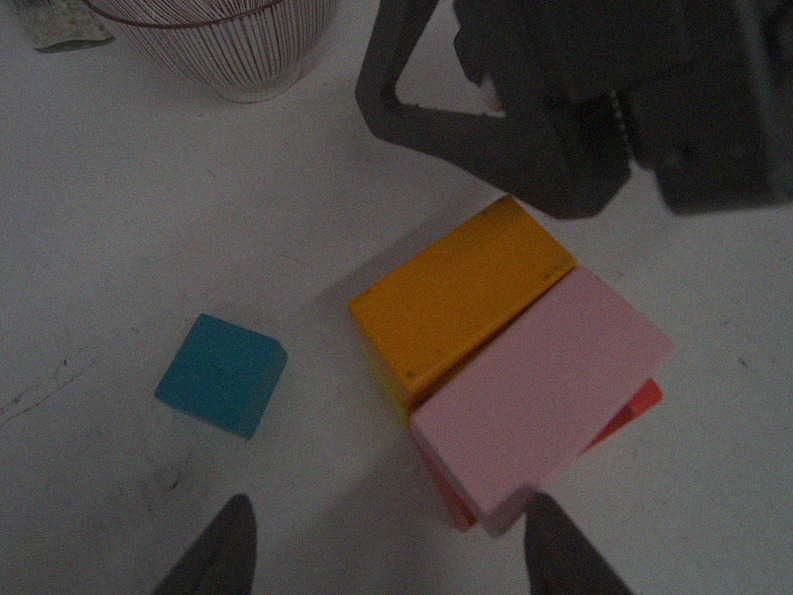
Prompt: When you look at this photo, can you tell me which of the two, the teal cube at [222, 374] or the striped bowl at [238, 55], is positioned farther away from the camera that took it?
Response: the striped bowl

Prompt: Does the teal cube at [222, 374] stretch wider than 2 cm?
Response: yes

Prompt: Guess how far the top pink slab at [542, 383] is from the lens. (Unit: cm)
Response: 10.6 cm

